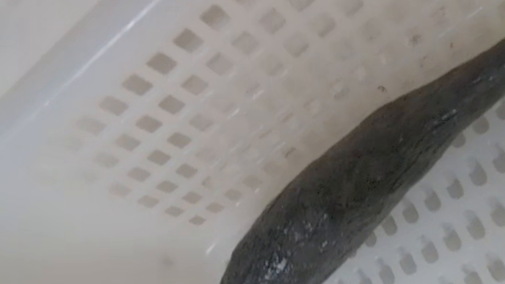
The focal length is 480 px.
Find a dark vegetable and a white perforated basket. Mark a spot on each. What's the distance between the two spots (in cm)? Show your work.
Dark vegetable: at (351, 194), depth ≈ 16.6 cm
White perforated basket: at (277, 0), depth ≈ 13.5 cm
Offset in the image plane ≈ 5.7 cm
Depth offset = 16.6 - 13.5 = 3.1 cm
Straight-line distance = √(offset in the image plane² + depth offset²) = √(5.7² + 3.1²) = 6.5 cm
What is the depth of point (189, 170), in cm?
18.3
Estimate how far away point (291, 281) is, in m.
0.179
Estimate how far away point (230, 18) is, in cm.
13.5
